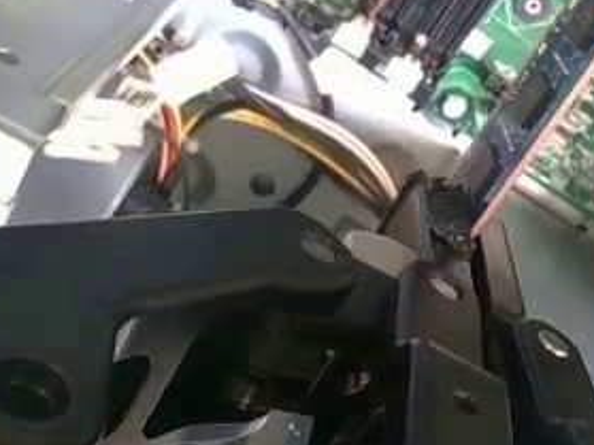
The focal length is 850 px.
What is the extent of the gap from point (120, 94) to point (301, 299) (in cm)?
10.3

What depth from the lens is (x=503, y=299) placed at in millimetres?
131

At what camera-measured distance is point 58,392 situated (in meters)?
0.074

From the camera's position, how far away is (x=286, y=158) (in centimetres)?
32.6

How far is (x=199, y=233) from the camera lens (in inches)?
4.08

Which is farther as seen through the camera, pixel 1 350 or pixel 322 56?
pixel 322 56

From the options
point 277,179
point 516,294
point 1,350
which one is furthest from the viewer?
point 277,179

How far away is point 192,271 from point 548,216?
24.3 centimetres

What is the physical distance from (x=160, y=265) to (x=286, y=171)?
0.773 ft

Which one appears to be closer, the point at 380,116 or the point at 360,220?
the point at 380,116

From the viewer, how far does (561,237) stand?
30.9cm

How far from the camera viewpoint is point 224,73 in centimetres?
27.9

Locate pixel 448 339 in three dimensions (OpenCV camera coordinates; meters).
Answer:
(0.020, 0.016, 0.112)

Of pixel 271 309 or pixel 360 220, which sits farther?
pixel 360 220

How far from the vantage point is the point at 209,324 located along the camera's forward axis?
10.0cm

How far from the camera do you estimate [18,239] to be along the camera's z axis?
0.089 meters

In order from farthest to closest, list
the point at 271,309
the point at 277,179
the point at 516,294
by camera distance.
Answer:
the point at 277,179, the point at 516,294, the point at 271,309

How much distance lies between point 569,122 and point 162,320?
0.775 ft

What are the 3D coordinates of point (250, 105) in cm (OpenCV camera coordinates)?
(-1.6, -4.2, 31.1)

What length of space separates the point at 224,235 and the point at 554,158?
0.222 meters

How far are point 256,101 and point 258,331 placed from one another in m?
0.208

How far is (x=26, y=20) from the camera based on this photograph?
0.201 m

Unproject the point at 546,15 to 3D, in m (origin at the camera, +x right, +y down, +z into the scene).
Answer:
(0.084, -0.070, 0.279)
